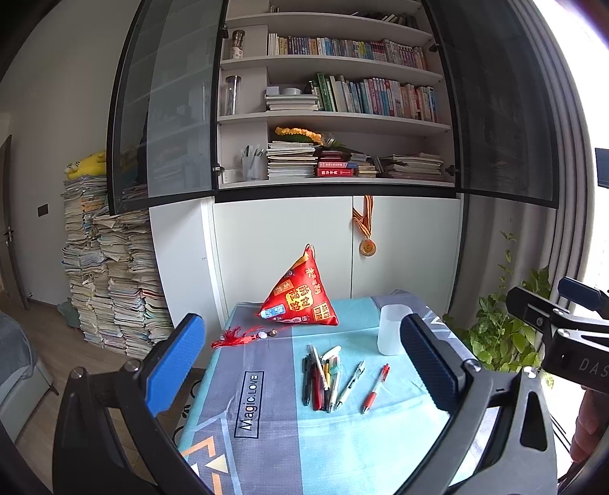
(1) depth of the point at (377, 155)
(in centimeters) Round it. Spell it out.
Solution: One hundred eleven centimetres.
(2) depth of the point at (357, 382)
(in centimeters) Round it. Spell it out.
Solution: Thirty-eight centimetres.
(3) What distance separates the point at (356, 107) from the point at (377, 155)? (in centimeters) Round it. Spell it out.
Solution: Thirty centimetres.
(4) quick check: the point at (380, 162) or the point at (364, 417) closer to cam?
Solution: The point at (364, 417).
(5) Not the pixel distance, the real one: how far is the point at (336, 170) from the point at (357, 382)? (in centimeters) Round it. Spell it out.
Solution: Seventy centimetres.
